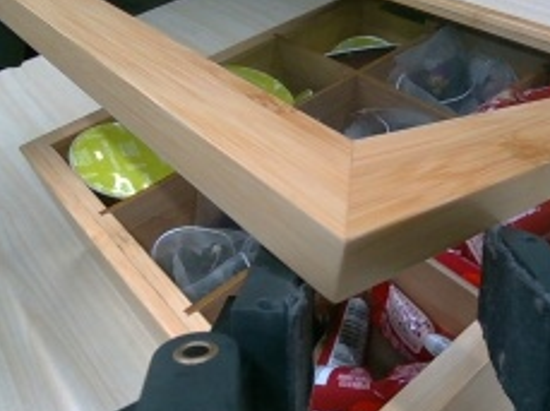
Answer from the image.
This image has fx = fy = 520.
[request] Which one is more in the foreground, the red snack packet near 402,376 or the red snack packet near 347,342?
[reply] red snack packet near 402,376
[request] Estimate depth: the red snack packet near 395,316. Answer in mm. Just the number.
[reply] 199
